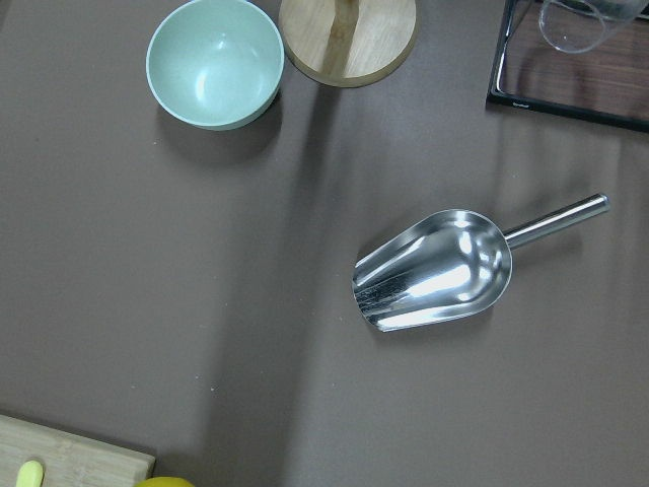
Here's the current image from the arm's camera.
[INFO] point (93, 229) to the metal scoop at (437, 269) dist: 353 mm.
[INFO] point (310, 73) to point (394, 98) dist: 93 mm.
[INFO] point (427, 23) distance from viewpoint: 503 mm.
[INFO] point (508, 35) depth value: 487 mm.
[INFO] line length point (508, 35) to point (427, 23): 85 mm.
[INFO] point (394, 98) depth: 493 mm.
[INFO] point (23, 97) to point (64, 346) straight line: 278 mm.
